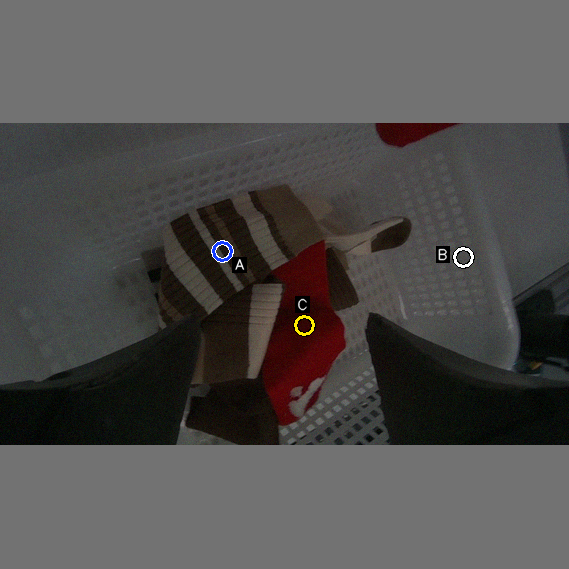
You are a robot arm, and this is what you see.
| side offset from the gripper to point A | Left 4.5 cm |
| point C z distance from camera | 24.1 cm |
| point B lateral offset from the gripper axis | Right 17.6 cm |
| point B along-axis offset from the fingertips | 11.7 cm |
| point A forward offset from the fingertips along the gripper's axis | 7.4 cm |
